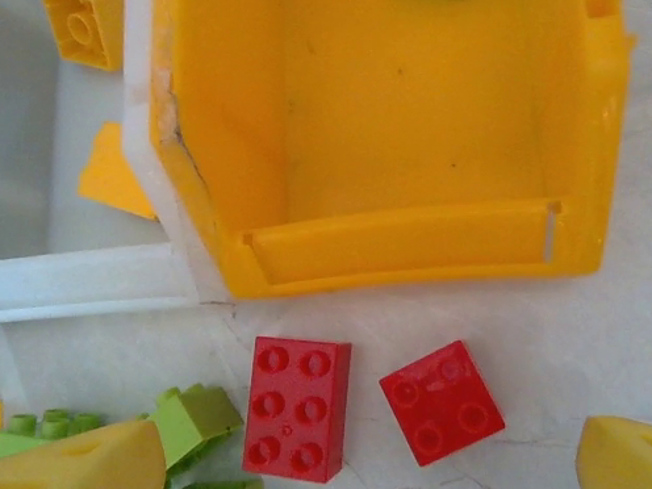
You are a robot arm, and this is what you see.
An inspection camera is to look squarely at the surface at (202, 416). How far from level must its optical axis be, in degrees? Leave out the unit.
1
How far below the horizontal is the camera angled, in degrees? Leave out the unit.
69
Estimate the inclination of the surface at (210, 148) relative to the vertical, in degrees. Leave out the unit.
1
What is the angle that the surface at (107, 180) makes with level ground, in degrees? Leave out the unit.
2
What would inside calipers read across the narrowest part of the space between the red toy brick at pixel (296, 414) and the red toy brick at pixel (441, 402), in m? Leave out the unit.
0.016
